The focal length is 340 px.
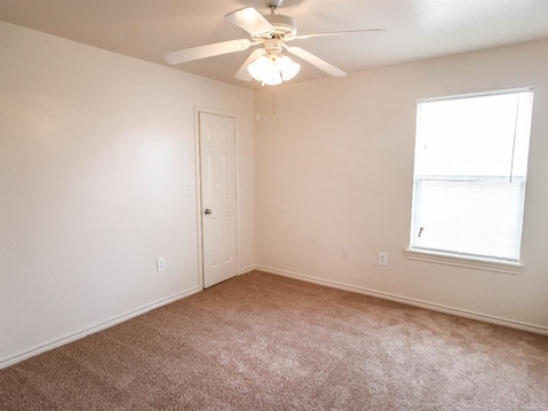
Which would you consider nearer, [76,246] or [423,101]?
[76,246]

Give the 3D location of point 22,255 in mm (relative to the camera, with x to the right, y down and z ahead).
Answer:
(-1856, 370, 2368)

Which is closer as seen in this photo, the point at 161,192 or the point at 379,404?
the point at 379,404

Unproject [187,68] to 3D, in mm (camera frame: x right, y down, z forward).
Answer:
(-878, -1376, 3314)

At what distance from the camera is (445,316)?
10.7ft

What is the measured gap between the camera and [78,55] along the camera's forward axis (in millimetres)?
2614

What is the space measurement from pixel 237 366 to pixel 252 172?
8.75 feet

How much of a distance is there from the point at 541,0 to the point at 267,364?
291cm

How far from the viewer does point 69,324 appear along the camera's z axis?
105 inches

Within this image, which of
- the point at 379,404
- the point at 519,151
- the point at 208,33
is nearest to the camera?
the point at 379,404

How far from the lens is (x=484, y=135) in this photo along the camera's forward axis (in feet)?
10.1

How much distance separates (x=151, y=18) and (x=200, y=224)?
2.17 meters

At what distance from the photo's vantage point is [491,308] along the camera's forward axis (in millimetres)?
3136

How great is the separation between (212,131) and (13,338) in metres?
2.65

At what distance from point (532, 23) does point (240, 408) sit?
10.5 ft

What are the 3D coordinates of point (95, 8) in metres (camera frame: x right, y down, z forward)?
(-1.12, -1.23, 2.04)

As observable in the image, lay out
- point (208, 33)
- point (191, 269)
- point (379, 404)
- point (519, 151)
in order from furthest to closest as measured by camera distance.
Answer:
point (191, 269) > point (519, 151) > point (208, 33) > point (379, 404)

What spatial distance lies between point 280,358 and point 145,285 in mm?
1560

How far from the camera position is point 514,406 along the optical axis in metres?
2.07

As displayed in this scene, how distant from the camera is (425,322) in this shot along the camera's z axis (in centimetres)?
314

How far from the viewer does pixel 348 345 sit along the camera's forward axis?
272 centimetres

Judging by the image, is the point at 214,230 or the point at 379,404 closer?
the point at 379,404

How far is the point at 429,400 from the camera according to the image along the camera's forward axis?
2104mm
